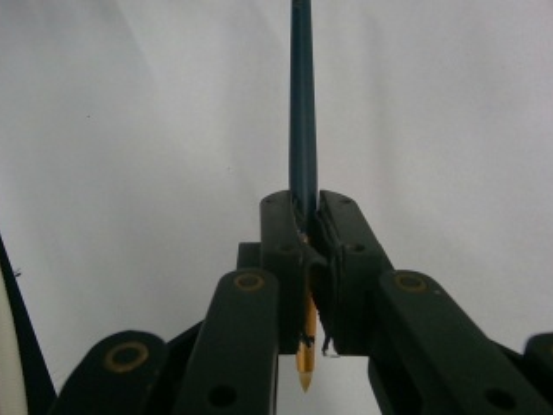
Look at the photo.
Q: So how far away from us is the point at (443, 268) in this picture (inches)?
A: Estimated at 6.3 in.
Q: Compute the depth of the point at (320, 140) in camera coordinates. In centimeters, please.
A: I'd say 17.0 cm.
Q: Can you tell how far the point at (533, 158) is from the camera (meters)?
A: Maybe 0.165 m.
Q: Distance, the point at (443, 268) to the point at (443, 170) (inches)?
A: About 1.7 in.
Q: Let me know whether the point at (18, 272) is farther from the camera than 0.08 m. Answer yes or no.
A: yes
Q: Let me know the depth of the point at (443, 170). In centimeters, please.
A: 16.6 cm or so.
